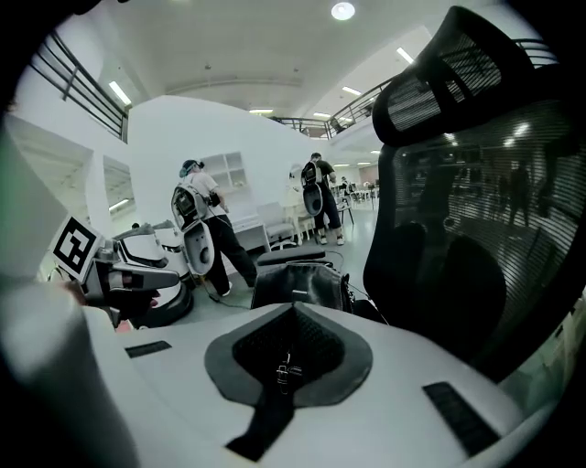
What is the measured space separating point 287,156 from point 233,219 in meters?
1.623

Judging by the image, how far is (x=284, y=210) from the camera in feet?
8.826

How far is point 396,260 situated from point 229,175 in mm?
2392

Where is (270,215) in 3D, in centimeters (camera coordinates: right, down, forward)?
(-42.8, -38.0, 256.7)

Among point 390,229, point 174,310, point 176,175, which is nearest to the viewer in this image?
point 390,229

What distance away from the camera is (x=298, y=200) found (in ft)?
8.727

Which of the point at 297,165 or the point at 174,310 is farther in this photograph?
the point at 297,165

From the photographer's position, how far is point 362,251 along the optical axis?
185.5cm

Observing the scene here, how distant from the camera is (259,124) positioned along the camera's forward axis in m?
2.157

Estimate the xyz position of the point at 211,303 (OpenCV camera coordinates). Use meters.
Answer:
(-0.944, 0.788, 1.378)

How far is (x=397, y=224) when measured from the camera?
293mm

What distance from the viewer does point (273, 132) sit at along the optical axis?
7.602 ft

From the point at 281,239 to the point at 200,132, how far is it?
2373 millimetres

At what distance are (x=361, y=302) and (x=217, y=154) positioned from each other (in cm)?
260.6

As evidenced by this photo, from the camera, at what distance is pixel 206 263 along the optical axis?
3.685 ft

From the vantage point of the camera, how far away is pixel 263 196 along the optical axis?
2.417 meters

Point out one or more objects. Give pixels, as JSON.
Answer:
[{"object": "black buckled strap", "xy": [263, 421]}]

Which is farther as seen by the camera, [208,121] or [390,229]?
[208,121]
